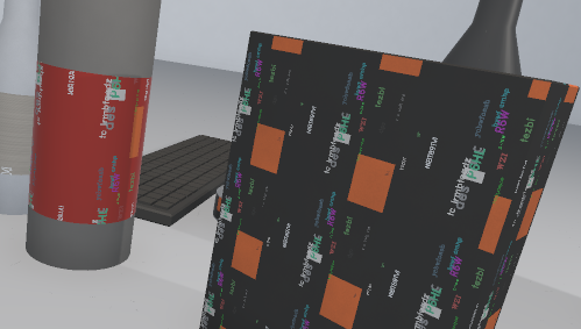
**Question:** Give me the range from the camera to the bottle at pixel column 11, row 92. (Unit: meters)
**Answer:** 0.461

**Question:** How far into the scene is the box at pixel column 376, row 229, counting from the camera in meters?
**Answer:** 0.284

**Question:** Distance of the point at column 268, row 247 from the lens in meters?
**Answer:** 0.326

**Question:** What's the camera's distance to the point at column 250, row 323 in meters?
**Answer:** 0.338

**Question:** Depth estimate for the point at column 119, row 215, please. (Unit: meters)
**Answer:** 0.420

**Question:** Guess how far the point at column 161, row 313 is from the lens. (Unit: meters)
**Answer:** 0.376

**Question:** closer one? the point at column 538, row 287 / the point at column 319, row 310
**Answer:** point at column 319, row 310

**Question:** How much distance separates the camera from the point at column 75, row 134 in meters?
**Answer:** 0.385

